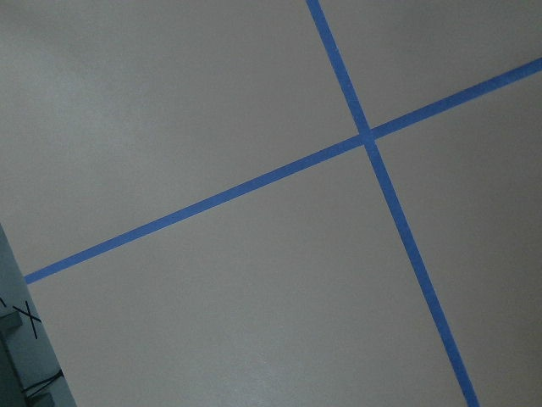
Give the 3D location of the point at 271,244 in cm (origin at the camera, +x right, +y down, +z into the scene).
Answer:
(0.0, 3.7, 37.7)

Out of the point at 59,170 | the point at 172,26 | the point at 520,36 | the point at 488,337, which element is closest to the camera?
the point at 520,36

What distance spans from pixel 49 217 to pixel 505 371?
1.540 ft

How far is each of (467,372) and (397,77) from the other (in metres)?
0.27

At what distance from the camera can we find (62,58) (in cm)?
40.1

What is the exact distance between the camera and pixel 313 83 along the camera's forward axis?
355mm

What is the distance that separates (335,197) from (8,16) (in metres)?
0.39

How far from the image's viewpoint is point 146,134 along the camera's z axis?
391 mm

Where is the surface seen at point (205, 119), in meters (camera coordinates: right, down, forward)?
(-0.063, -0.082, 0.378)

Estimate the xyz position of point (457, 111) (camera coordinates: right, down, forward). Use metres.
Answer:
(0.158, -0.080, 0.334)

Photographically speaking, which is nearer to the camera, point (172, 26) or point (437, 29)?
point (437, 29)

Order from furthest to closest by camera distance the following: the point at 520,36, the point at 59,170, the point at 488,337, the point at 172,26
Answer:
the point at 59,170
the point at 172,26
the point at 488,337
the point at 520,36

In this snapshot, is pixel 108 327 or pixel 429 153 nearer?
pixel 429 153

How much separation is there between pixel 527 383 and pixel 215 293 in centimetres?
29.2

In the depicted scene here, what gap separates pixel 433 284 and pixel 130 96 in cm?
33.7

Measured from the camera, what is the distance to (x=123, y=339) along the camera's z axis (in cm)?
41.8

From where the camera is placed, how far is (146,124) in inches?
15.36

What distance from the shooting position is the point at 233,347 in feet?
1.29

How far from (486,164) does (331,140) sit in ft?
0.43

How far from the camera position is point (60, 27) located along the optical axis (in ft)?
1.31

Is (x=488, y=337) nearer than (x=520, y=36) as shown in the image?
No

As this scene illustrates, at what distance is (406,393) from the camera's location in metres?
0.36

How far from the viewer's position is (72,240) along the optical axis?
0.42m
